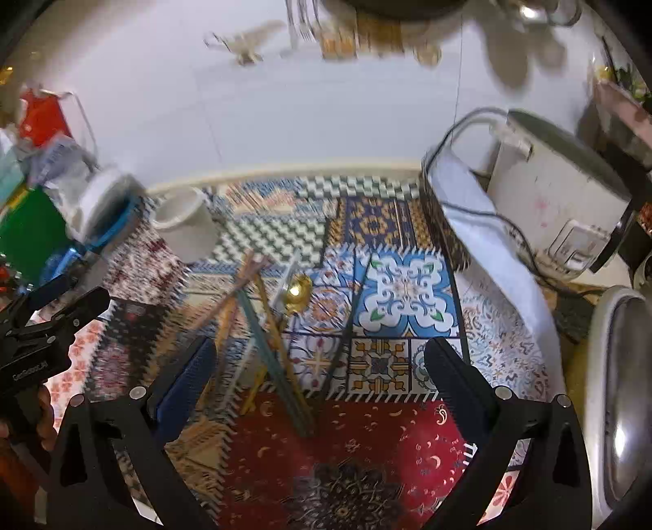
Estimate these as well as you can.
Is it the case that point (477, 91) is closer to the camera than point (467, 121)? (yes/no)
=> yes
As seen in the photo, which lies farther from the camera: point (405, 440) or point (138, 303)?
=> point (138, 303)
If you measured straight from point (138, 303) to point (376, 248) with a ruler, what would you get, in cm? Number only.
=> 39.0
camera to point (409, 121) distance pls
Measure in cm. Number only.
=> 35.8
